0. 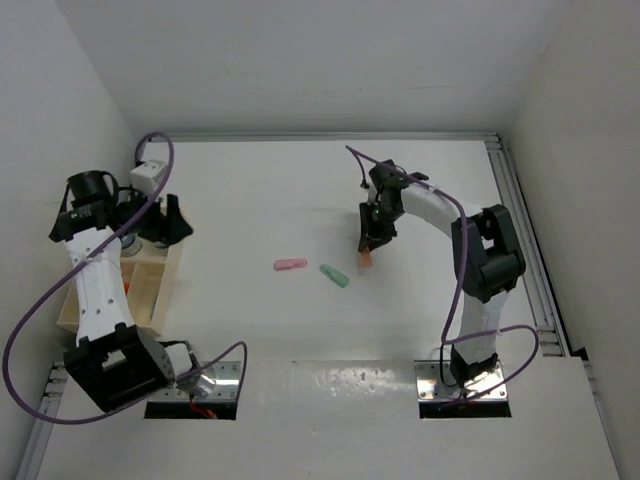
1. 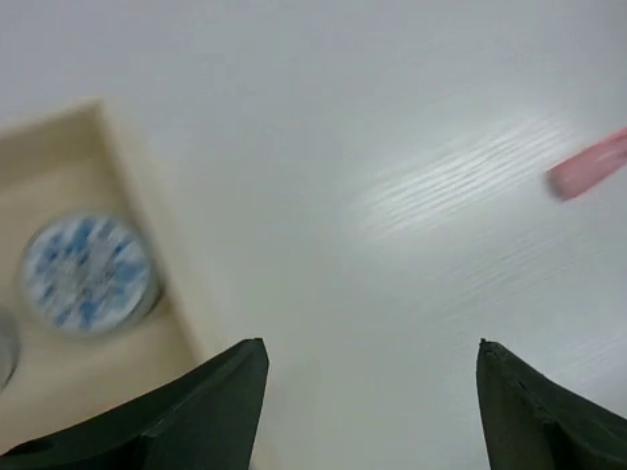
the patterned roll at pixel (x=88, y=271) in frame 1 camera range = 26.5 cm.
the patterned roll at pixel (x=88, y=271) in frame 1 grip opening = 6.3 cm.
